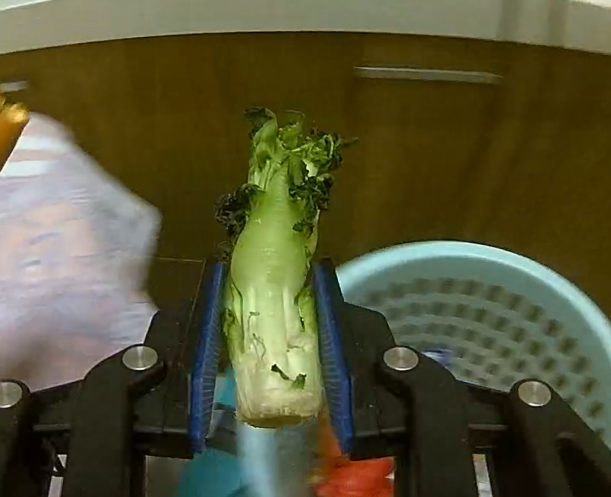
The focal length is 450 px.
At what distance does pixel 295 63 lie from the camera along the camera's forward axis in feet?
1.257

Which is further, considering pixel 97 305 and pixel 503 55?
pixel 503 55

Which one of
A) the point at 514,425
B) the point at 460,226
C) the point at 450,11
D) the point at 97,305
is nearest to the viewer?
the point at 514,425

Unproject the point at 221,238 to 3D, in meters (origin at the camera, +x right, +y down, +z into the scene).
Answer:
(-0.111, -0.013, 0.582)

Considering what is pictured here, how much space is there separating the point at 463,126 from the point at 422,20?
0.442 feet

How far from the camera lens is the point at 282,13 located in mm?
331

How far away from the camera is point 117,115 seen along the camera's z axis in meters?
0.436

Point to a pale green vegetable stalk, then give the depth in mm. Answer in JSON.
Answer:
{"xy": [276, 274], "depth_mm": 113}

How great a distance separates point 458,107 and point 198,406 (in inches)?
16.18

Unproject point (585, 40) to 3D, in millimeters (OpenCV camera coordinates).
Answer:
(269, -178, 323)

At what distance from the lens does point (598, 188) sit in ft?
1.580

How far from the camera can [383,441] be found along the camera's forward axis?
0.237 ft

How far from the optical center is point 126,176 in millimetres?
505

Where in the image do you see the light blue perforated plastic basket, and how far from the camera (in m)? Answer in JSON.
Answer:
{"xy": [523, 296], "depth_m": 0.332}

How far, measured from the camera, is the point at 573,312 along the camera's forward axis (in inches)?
11.79

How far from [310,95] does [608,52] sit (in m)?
0.308

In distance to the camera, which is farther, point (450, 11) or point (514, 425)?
point (450, 11)

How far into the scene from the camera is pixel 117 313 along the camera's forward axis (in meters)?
0.264

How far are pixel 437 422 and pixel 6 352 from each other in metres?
0.256
